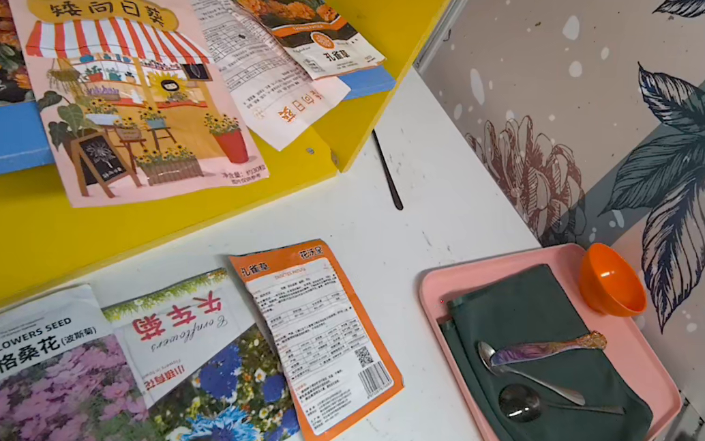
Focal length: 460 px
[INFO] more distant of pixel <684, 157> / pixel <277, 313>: pixel <684, 157>
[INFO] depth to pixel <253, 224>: 49.6 cm
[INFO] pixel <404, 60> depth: 47.7 cm
